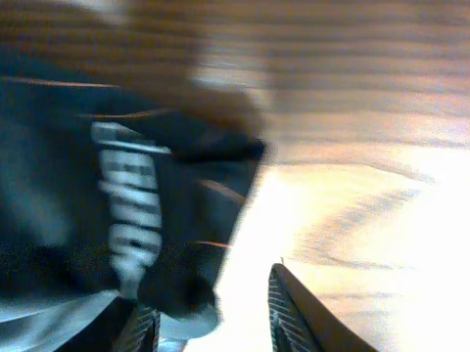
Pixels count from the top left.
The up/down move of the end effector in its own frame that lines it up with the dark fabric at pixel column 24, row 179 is 27 mm up.
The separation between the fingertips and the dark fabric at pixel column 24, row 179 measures 69 mm.
